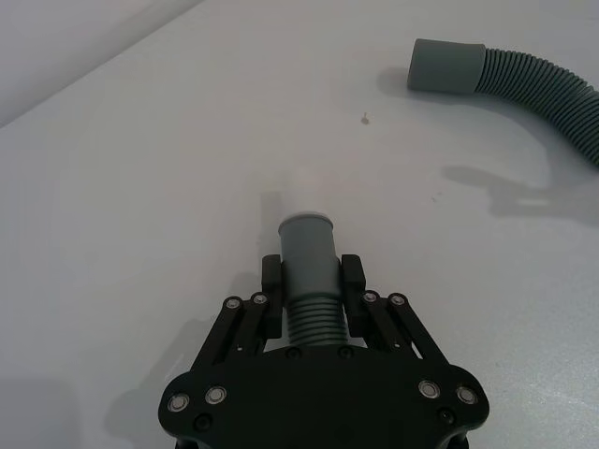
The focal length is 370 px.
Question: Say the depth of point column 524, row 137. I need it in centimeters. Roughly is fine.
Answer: About 22 centimeters.

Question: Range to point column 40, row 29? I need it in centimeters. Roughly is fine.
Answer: About 21 centimeters.

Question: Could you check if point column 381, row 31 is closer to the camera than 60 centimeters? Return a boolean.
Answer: True

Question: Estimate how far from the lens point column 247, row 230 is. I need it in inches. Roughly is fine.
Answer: About 7 inches.

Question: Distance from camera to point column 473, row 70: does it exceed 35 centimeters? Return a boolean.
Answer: False

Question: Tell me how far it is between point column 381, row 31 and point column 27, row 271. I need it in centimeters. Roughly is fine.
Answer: About 26 centimeters.

